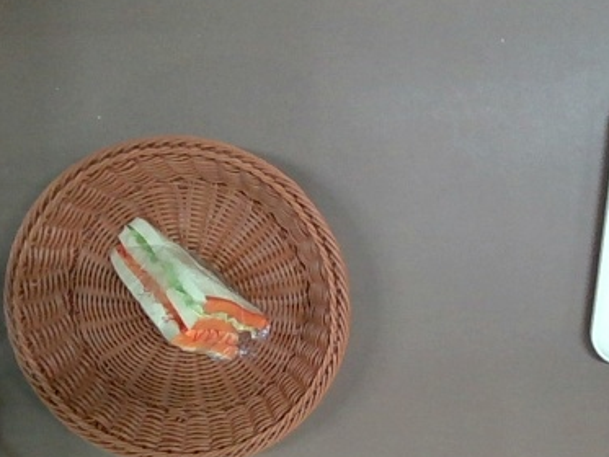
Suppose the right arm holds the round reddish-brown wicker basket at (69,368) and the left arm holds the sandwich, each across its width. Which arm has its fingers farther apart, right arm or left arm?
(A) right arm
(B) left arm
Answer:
A
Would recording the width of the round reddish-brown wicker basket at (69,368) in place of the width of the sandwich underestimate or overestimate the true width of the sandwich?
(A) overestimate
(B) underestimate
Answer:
A
